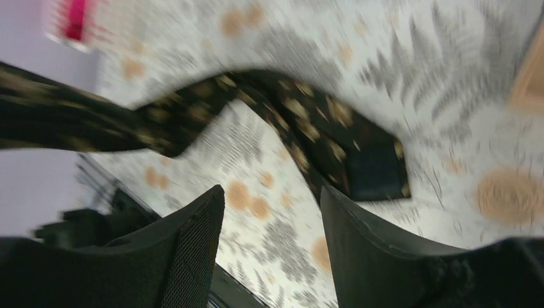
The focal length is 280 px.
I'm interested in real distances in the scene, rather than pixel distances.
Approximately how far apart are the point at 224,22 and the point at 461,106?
1.028 ft

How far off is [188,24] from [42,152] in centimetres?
48.5

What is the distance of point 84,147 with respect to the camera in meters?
0.235

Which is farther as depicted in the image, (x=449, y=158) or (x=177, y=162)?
(x=177, y=162)

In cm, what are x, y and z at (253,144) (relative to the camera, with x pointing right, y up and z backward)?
(-2.8, 1.6, -36.6)

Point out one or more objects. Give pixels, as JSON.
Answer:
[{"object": "tie", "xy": [301, 128]}]

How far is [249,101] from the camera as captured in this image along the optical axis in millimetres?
355

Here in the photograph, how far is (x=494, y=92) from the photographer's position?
0.221 metres

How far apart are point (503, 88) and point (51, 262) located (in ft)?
0.942

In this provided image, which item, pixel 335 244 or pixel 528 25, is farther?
pixel 528 25

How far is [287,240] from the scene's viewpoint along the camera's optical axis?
33.9 cm

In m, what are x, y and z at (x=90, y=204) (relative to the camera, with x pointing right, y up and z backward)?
(-0.437, -0.112, -0.653)

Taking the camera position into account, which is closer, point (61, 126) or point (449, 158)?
point (61, 126)

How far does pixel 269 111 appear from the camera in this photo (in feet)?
1.085

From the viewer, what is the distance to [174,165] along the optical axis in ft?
1.525

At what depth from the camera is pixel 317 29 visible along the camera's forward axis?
30.8 cm

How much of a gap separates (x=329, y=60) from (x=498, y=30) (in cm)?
14.5

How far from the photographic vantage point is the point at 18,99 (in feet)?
0.589
